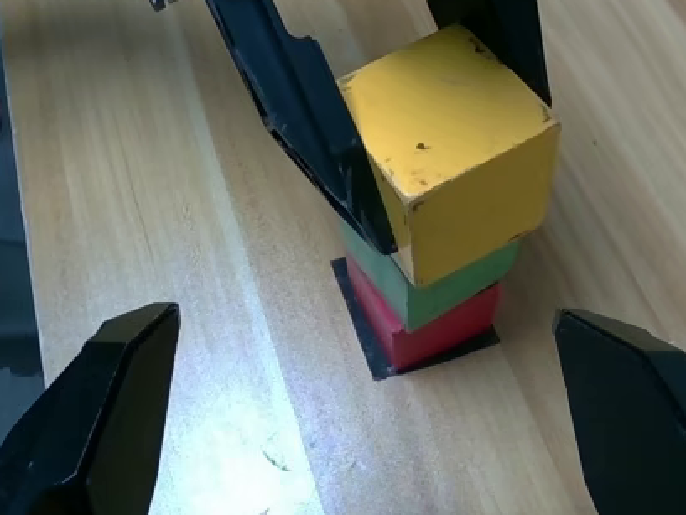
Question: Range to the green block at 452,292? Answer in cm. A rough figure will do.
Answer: 20 centimeters from the camera.

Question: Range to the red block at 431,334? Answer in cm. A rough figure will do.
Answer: 23 centimeters from the camera.

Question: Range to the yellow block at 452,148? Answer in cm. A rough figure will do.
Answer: 15 centimeters from the camera.

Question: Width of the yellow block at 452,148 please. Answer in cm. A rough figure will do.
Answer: roughly 4 centimeters

